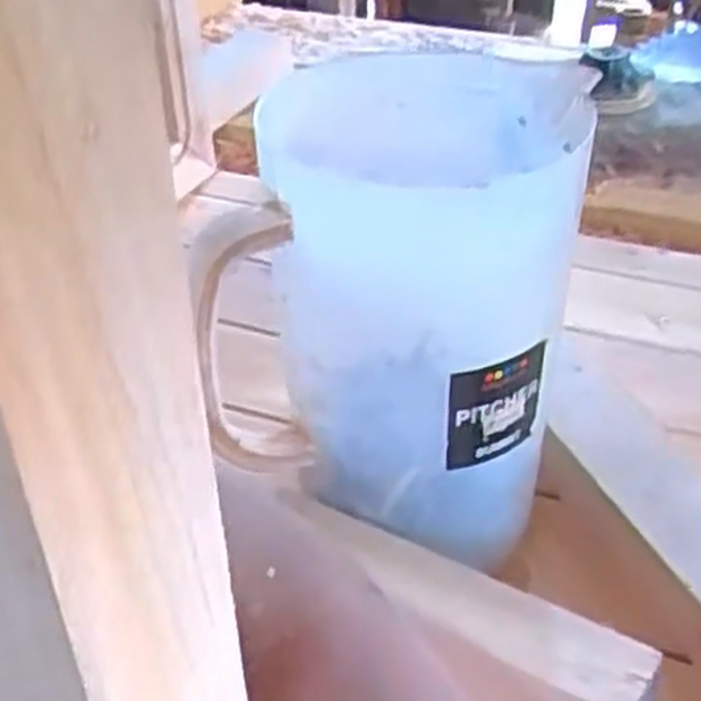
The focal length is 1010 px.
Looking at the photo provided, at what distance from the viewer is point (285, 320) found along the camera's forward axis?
1.695 feet

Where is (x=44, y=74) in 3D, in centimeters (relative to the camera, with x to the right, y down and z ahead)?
(-4.4, -4.0, 14.7)

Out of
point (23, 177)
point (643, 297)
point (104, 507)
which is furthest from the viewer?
point (643, 297)

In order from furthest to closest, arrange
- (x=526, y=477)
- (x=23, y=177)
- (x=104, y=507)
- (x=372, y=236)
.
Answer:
(x=372, y=236) > (x=526, y=477) > (x=104, y=507) > (x=23, y=177)

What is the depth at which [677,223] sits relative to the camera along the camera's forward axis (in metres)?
0.846

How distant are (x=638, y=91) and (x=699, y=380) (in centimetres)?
32.8

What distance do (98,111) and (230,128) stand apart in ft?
2.643

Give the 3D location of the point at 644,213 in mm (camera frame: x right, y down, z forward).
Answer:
(245, -114, 852)

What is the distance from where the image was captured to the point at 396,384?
0.526m

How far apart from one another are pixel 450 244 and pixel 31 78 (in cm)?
36.8

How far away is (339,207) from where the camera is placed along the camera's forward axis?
1.596ft

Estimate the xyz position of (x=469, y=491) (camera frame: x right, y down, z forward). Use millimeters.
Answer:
(51, 60, 429)

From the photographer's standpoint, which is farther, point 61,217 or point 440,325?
point 440,325

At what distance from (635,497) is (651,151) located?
1.487 ft

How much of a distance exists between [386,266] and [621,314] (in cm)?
24.1

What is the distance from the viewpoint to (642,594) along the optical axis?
47.7 centimetres

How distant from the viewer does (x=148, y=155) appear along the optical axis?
6.68 inches

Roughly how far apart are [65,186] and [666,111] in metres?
0.774

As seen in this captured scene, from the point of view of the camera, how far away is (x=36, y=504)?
161mm

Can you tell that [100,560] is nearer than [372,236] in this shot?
Yes

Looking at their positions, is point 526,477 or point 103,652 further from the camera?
point 526,477

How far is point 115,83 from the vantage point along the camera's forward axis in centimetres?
15.7

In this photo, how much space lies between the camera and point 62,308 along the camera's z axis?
154 millimetres
